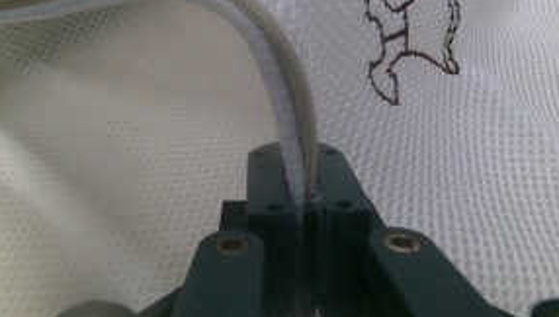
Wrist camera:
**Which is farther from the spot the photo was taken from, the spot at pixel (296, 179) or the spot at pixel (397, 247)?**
The spot at pixel (296, 179).

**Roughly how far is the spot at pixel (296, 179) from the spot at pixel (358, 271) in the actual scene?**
2.4cm.

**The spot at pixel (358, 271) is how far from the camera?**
8.1cm.

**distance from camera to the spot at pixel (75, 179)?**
17.0cm.

